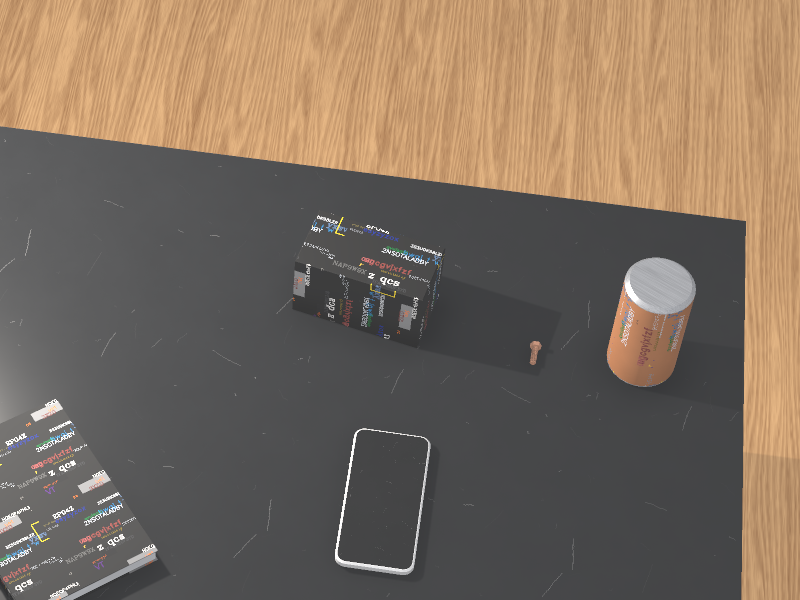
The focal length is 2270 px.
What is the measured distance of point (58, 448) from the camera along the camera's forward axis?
80.93 inches

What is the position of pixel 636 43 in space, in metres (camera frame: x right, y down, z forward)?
(0.368, -0.399, 3.535)

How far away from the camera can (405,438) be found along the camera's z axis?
210.0 centimetres

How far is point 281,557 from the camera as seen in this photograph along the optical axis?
6.631 ft

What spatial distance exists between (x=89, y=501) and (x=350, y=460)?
240 mm

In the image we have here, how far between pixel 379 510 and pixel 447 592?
3.91 inches

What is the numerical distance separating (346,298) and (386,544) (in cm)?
25.5

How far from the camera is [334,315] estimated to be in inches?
85.73

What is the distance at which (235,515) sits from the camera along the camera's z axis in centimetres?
204.5

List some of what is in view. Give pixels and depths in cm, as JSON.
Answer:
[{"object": "phone", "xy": [383, 502], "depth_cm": 205.5}]

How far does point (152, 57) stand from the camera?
3.44 meters

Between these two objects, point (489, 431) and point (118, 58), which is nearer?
point (489, 431)

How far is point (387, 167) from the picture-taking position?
334.0cm

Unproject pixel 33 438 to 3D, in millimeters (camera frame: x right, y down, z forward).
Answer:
(-332, 125, 2060)

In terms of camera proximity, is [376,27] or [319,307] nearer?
[319,307]

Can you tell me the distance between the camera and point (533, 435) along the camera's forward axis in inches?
83.56

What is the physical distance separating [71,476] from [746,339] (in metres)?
1.40

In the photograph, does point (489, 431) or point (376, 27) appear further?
point (376, 27)
